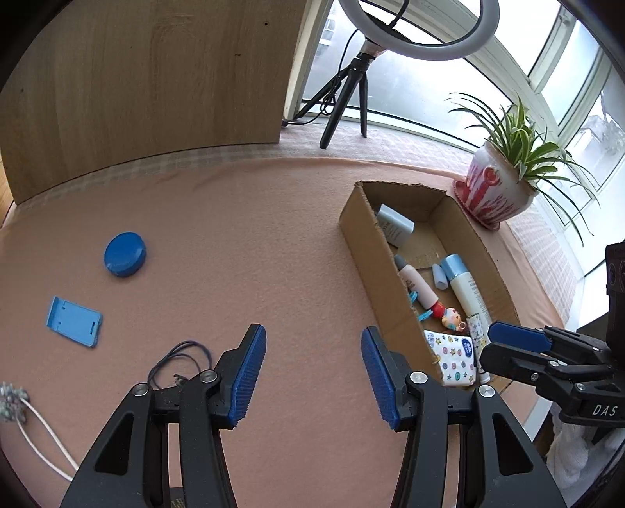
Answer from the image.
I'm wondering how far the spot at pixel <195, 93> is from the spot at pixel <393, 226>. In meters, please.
0.326
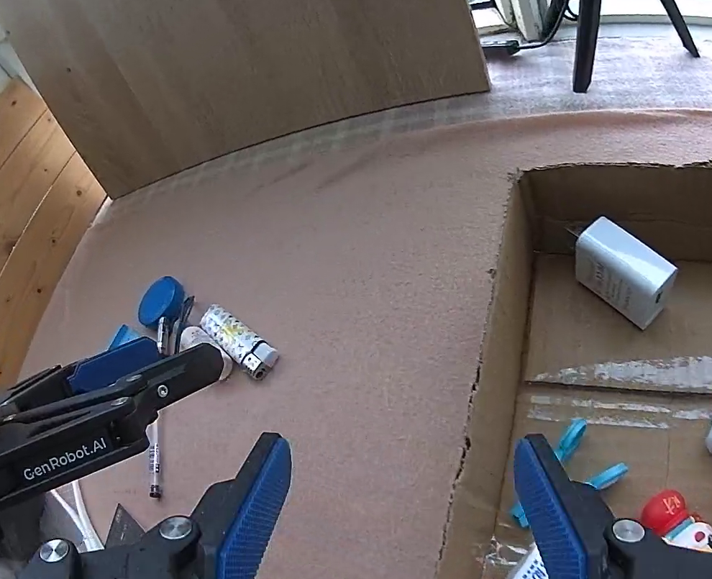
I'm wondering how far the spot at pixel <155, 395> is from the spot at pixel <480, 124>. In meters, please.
0.283
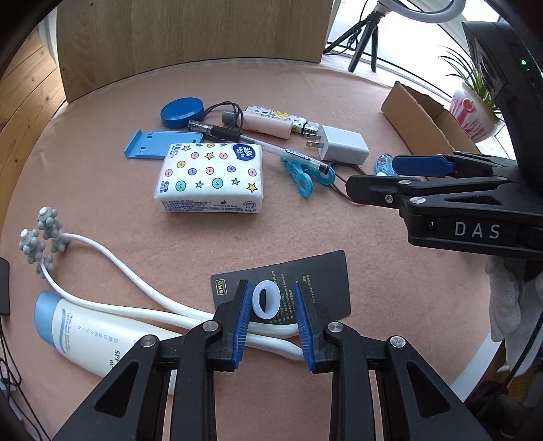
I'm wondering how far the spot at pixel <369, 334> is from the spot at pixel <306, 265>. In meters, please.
0.073
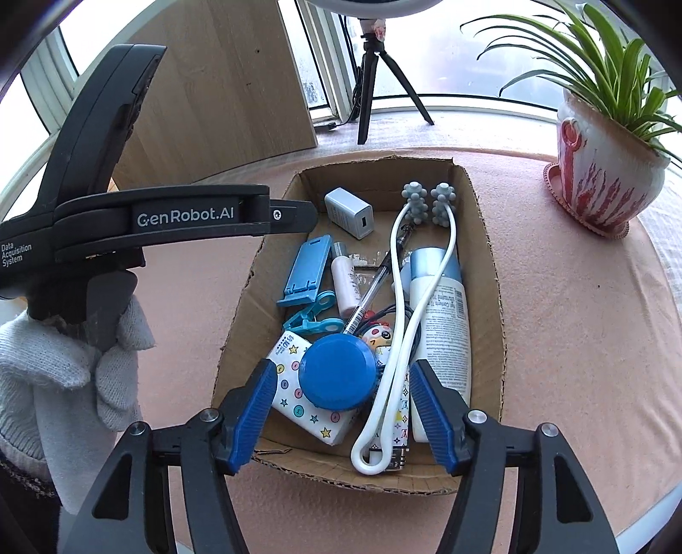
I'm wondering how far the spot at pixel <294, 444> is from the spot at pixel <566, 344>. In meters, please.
0.241
